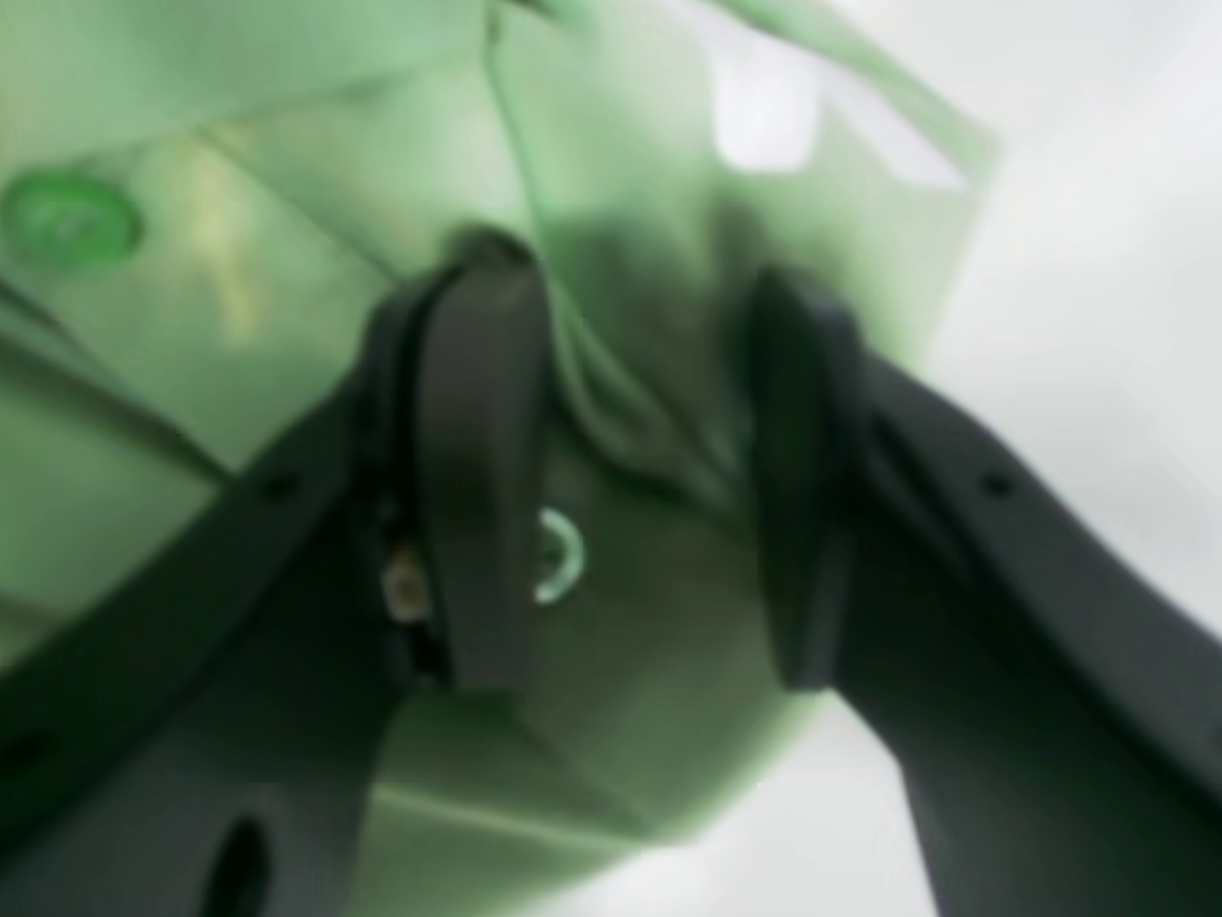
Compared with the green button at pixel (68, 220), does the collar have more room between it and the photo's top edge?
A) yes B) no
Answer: B
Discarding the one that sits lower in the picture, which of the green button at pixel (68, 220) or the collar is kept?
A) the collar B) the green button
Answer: A
